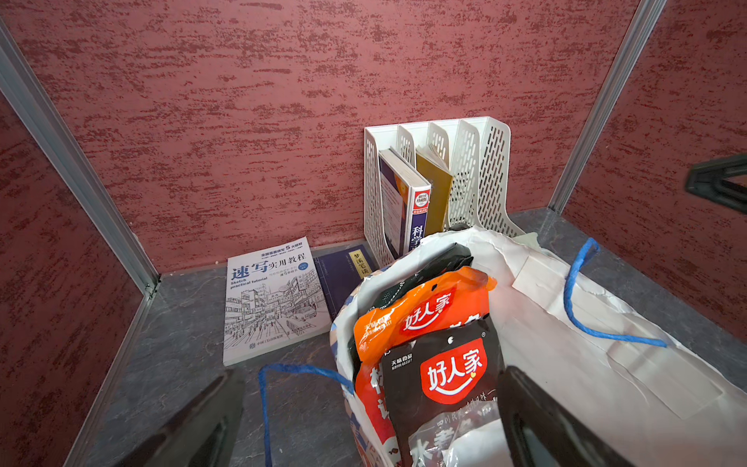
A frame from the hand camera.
Operator: How close are the fingertips to the black packet near 442,370, distance-wise?
Robot: About 0.234 m.
Operator: is the orange packet near 444,302 more right than the gripper fingers
(yes/no)
Robot: Yes.
Operator: distance from camera to the orange packet near 444,302?
Robot: About 0.301 m.
